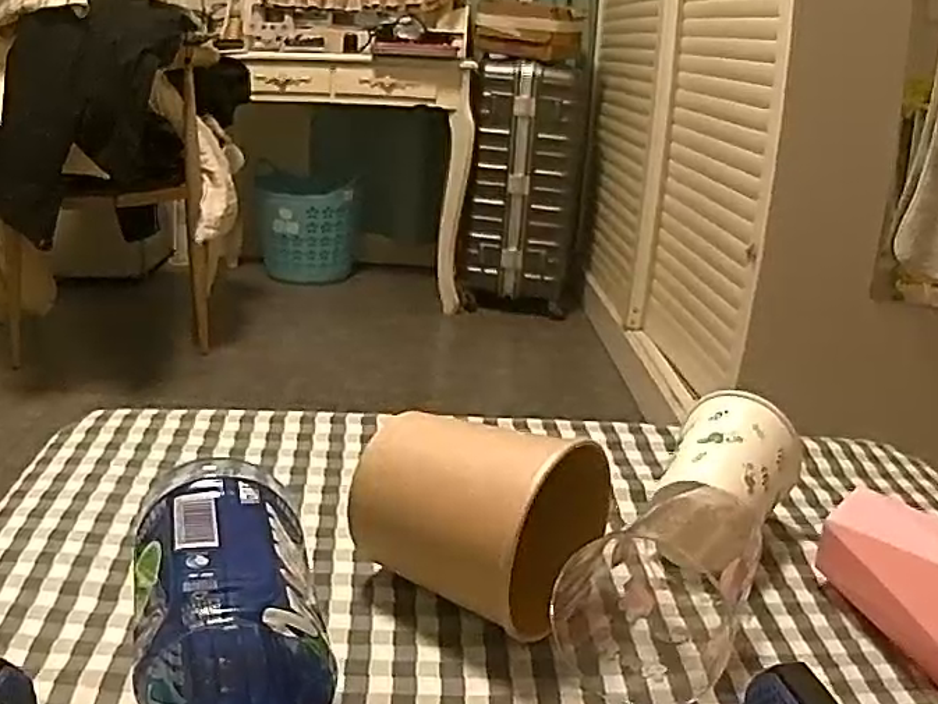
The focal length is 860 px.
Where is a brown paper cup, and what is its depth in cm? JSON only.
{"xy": [470, 510], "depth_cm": 33.0}
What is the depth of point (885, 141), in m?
1.089
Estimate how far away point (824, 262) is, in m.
1.175
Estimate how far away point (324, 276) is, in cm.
258.3
